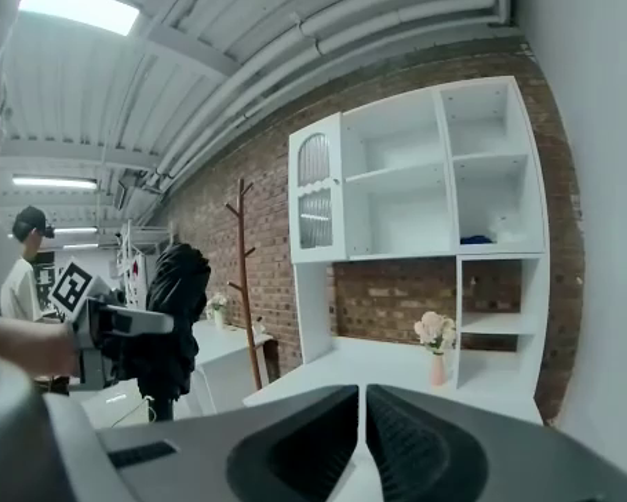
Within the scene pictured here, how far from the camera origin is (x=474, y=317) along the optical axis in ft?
2.039

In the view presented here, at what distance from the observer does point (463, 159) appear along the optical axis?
1.827ft

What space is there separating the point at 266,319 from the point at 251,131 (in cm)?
164.6

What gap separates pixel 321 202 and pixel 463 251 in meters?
0.592

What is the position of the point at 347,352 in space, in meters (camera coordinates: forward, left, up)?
(1.042, -0.175, -0.554)

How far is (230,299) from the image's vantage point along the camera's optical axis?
194.4 cm

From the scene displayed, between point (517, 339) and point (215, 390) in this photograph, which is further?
point (215, 390)

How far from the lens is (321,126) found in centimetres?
91.6

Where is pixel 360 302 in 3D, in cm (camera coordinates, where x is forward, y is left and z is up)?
(110.7, -25.6, -28.6)

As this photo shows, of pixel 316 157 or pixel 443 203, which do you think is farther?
pixel 316 157

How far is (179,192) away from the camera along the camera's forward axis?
2926 mm

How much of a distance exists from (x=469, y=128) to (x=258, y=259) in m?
1.593

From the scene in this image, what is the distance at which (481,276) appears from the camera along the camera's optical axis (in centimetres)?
73.2

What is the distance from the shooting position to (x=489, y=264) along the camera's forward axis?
2.340 ft

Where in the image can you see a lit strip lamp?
[79,8]

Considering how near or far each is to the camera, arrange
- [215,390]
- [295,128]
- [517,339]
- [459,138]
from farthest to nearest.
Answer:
1. [295,128]
2. [215,390]
3. [459,138]
4. [517,339]

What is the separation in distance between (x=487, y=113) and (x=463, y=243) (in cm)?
61.4

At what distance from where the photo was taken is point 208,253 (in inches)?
87.67
